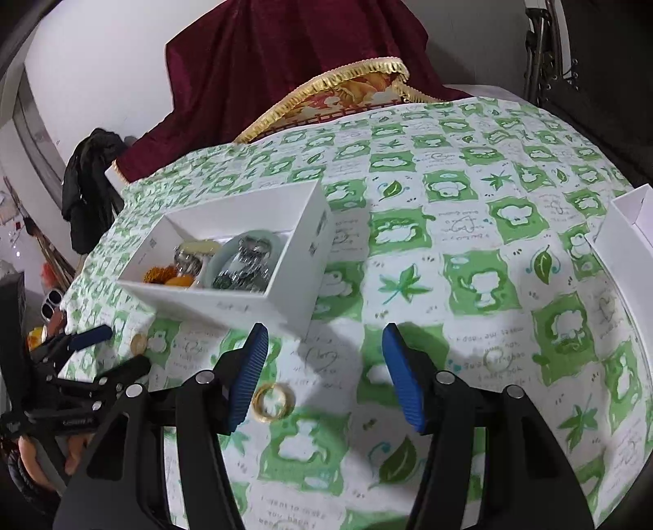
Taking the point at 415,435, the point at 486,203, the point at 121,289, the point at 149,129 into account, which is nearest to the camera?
the point at 415,435

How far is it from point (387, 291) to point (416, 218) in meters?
0.063

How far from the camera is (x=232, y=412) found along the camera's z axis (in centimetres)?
6.2

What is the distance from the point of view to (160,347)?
6.45 inches

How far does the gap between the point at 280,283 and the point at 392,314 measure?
6.1 cm

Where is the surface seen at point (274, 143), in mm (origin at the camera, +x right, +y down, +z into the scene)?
(-80, -198, 362)

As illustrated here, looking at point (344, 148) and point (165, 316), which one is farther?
point (344, 148)

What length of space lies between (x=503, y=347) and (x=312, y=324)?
106 millimetres

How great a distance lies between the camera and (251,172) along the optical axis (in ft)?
1.036

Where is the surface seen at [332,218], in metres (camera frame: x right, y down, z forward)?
(0.005, -0.035, 0.178)

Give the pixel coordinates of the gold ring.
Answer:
(272,401)

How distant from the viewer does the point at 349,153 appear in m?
0.264

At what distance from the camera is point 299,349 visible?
0.441ft

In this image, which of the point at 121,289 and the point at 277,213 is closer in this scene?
the point at 277,213

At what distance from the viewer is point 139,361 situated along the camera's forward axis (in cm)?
14.5

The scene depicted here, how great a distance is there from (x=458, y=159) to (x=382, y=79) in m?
0.242

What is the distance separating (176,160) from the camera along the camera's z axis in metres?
0.435

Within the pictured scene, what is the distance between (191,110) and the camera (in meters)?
0.351

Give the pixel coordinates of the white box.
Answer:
(294, 294)
